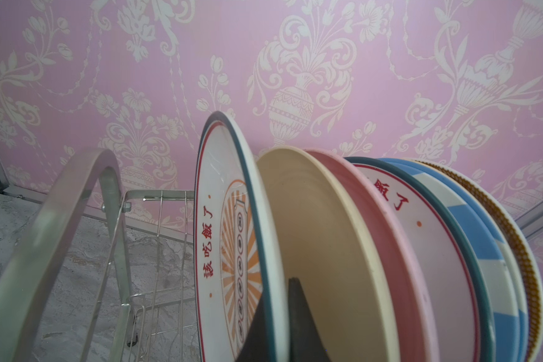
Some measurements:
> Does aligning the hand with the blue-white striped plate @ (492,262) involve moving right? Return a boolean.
true
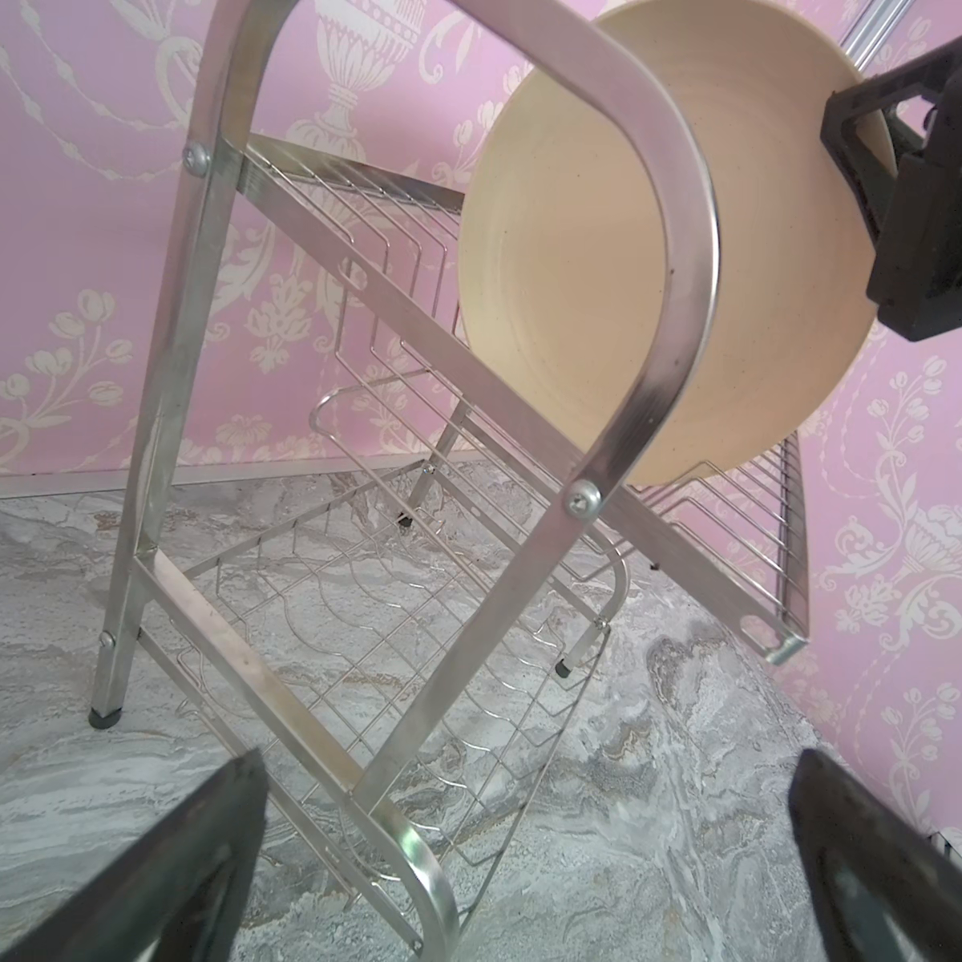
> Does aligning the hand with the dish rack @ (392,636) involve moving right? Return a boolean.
false
